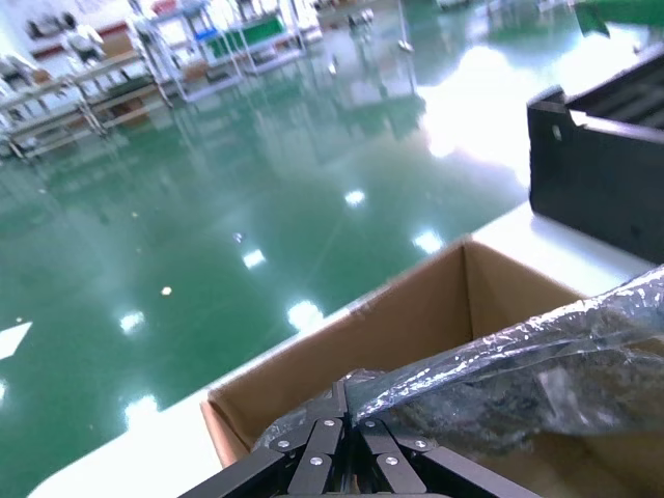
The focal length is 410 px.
Does the gap between the lens and the point at column 50, row 161 exceed 9.6m? (Y/N) -> N
Tell me by how much the point at column 357, row 55 is farther from the camera than the point at column 549, row 157. A rough figure will do. -> ~4.5m
Distance from the point at column 85, row 79 to the point at column 483, row 63? A rough figure will do. -> ~5.0m
How far is the point at column 50, row 161 to the point at column 549, row 157? A rough figure will do. -> ~6.0m
Range to the point at column 483, row 63? A rough figure will do. -> ~3.5m
Check if the point at column 85, row 79 is closer to camera than the point at column 115, row 284. (Y/N) -> N
depth of the point at column 292, row 282
A rough figure will do. -> ~1.8m
